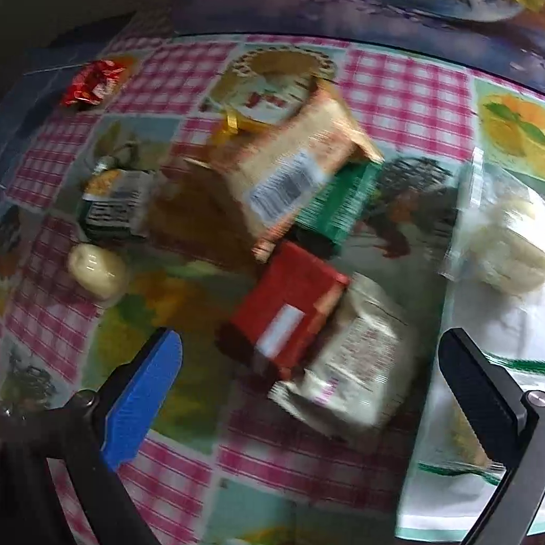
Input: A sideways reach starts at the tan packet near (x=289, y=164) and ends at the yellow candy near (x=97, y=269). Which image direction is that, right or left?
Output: left
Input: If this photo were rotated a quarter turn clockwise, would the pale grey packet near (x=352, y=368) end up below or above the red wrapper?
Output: below
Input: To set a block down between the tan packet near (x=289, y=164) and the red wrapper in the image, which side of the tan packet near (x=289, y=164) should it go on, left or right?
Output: left
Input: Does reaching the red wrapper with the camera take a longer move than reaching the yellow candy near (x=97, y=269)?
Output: yes
